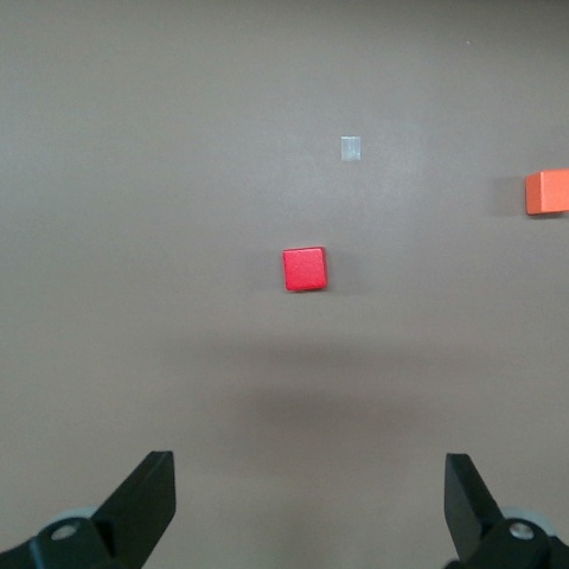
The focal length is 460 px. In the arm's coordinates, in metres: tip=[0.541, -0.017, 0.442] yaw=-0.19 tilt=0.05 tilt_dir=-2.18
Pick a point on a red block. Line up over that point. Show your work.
Red block: at (304, 263)
Spot straight below the gripper: (339, 292)
Offset right in the image: about -0.041 m
Offset up in the image: about 0.042 m
Image right, in the arm's axes = (cos(yaw), sin(yaw)) = (cos(-0.19), sin(-0.19)) = (0.982, -0.189)
Image up, in the arm's axes = (-sin(yaw), cos(yaw)) = (0.189, 0.982)
Move = offset right * image right + offset up * image up = -0.041 * (0.982, -0.189) + 0.042 * (0.189, 0.982) = (-0.032, 0.049) m
New position = tip + move = (0.541, -0.017) + (-0.032, 0.049) = (0.509, 0.032) m
Length of the move = sqrt((-0.032)^2 + 0.049^2) = 0.059 m
Lined up before moving (within 0.02 m)? 0.059 >= 0.02, so no
